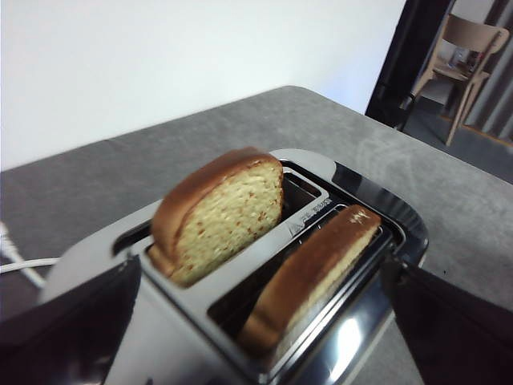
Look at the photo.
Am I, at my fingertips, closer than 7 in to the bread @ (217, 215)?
yes
